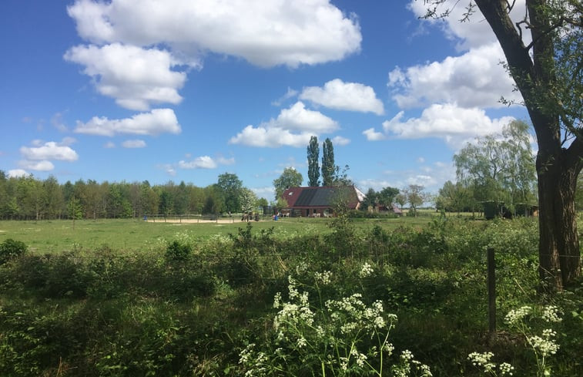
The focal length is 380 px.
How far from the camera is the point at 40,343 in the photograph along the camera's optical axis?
4.73 meters

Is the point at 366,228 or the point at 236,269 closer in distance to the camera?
the point at 236,269

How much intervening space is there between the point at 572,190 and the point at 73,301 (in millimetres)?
8367

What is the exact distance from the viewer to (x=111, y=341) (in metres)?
4.71

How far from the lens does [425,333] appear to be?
4277 mm

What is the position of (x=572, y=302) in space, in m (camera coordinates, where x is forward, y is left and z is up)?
(4.58, -3.41, -1.38)

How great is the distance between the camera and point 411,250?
849 cm

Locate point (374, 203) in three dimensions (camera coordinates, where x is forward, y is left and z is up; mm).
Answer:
(55562, -12253, -2156)

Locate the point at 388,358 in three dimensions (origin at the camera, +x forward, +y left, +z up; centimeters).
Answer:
(383, -99, -173)

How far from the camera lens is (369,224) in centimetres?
1282

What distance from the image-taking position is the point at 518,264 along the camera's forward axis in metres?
6.57

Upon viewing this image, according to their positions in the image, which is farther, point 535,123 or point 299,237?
point 299,237

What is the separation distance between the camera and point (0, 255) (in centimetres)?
903

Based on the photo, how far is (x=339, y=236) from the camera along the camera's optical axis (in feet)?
26.9

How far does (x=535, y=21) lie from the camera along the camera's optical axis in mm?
5629

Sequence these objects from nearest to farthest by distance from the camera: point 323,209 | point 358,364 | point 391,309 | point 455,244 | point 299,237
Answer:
point 358,364, point 391,309, point 455,244, point 299,237, point 323,209

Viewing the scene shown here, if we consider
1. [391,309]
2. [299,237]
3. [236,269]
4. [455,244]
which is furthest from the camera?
[299,237]

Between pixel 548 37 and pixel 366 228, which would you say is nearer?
pixel 548 37

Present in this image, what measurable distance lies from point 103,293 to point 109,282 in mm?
341

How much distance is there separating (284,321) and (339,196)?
19.0ft

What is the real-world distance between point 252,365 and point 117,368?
1.67m

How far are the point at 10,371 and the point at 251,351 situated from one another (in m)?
3.14

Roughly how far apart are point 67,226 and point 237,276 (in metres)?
34.8
